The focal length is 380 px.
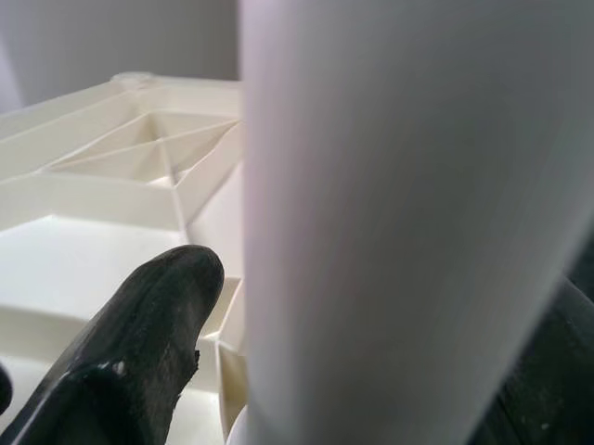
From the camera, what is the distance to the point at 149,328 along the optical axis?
6.1 centimetres

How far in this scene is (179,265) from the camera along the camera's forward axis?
79mm

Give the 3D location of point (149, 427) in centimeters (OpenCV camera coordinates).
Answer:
(-2.4, 3.4, 6.0)

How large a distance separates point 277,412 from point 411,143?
0.06 meters

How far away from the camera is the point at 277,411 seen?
0.237ft

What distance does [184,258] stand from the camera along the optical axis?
8.3 cm

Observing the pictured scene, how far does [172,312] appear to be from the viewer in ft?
0.22

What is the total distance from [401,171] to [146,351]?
0.159 feet

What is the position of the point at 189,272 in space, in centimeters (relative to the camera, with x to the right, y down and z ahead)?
(-2.3, 1.2, 8.1)

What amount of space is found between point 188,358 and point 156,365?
1.5cm

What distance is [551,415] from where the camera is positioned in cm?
6.1

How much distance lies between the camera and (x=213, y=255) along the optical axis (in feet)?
0.32

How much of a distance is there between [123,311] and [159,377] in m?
0.01

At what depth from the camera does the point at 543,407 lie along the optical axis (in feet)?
0.20

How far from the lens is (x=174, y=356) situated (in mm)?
68

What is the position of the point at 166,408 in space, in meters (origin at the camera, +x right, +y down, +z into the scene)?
(-0.024, 0.035, 0.067)
